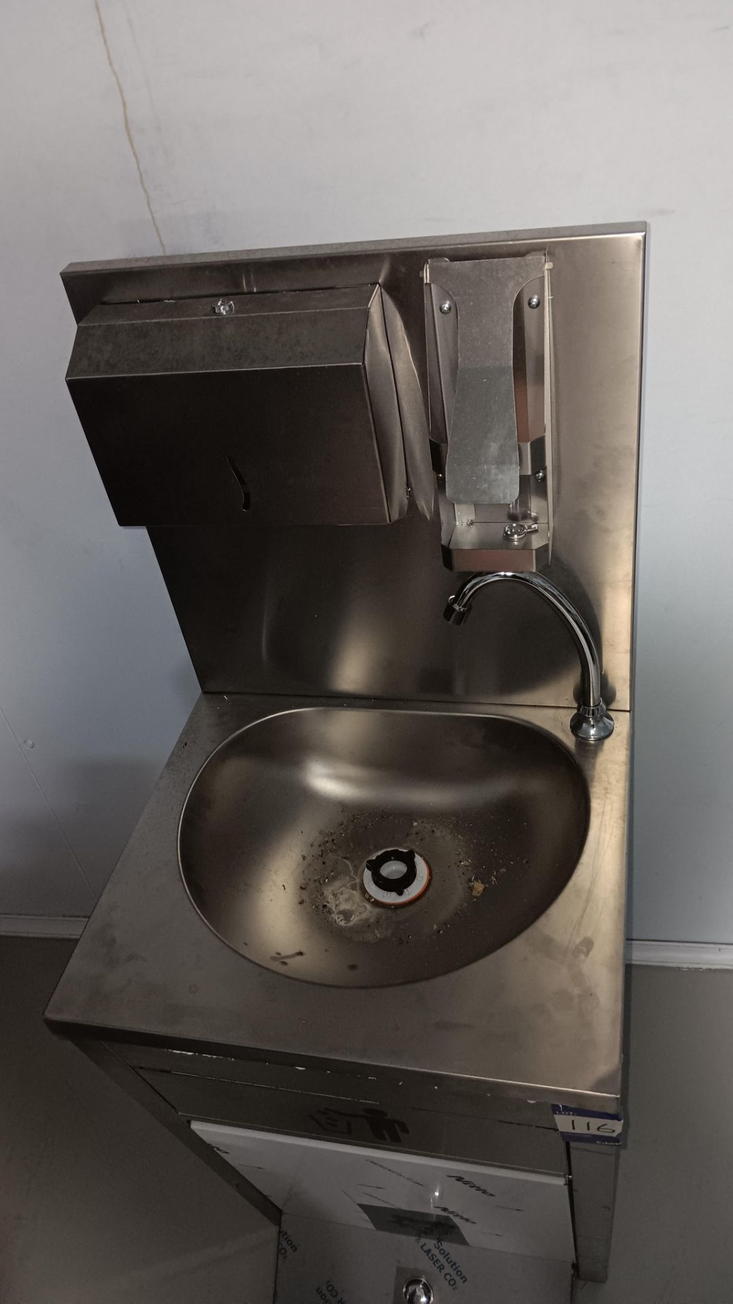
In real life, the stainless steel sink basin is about thirty-seven centimetres long.
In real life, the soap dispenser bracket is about twenty-three centimetres long.
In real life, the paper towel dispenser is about twenty-five centimetres long.
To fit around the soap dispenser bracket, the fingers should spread nine centimetres.
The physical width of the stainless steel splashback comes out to fifty-three centimetres.
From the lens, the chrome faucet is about one hundred eight centimetres away.
